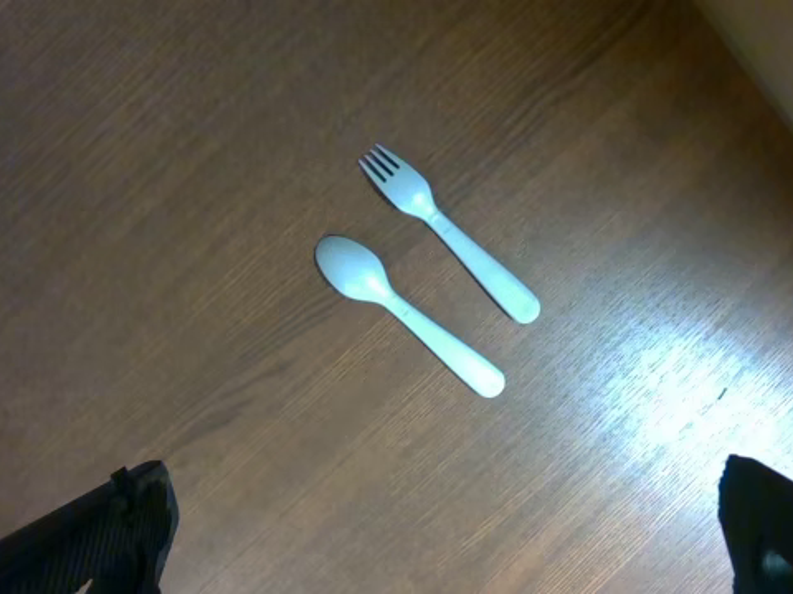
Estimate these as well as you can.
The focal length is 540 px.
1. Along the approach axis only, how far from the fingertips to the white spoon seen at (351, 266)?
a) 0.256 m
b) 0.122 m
a) 0.256 m
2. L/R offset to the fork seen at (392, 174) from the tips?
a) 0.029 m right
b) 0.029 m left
b) 0.029 m left
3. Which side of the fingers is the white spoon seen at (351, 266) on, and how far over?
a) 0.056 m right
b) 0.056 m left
b) 0.056 m left
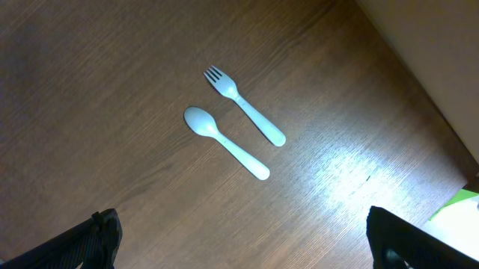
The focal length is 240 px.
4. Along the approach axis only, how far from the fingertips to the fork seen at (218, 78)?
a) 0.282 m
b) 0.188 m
a) 0.282 m
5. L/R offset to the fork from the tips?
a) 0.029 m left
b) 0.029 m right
a) 0.029 m left
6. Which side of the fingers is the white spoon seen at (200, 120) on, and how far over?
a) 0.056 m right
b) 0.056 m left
b) 0.056 m left
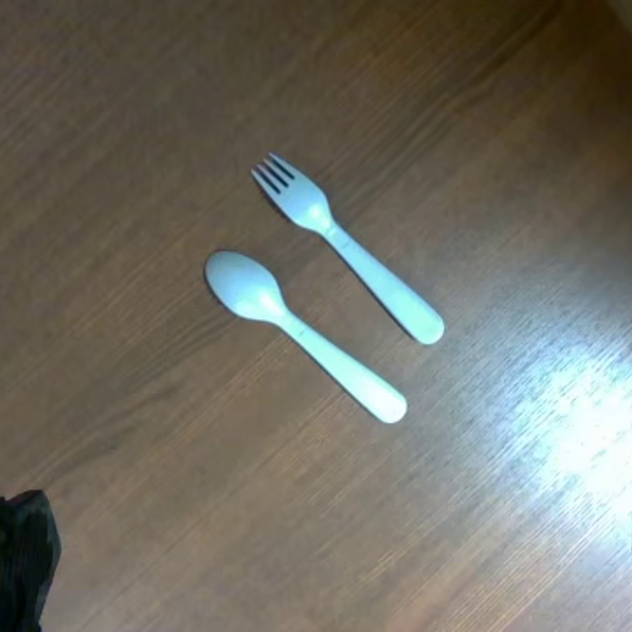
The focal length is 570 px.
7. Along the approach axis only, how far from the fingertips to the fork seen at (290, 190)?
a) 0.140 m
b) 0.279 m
b) 0.279 m
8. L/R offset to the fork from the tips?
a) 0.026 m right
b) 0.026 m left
b) 0.026 m left
